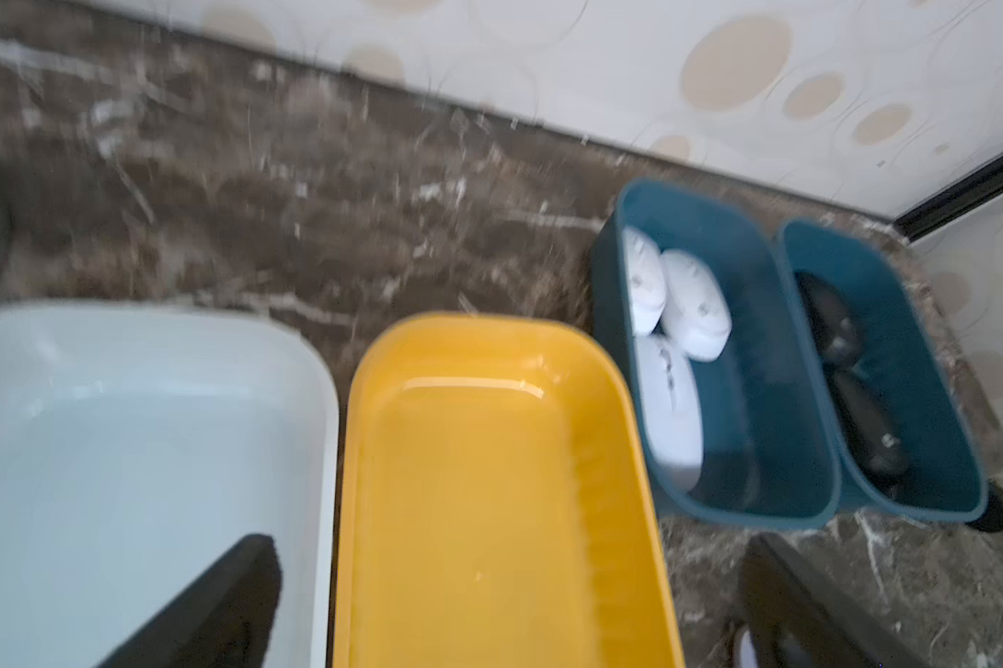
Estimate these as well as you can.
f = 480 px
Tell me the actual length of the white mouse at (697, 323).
around 0.091 m
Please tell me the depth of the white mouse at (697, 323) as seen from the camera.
around 0.392 m
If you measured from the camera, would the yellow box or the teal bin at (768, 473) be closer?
the yellow box
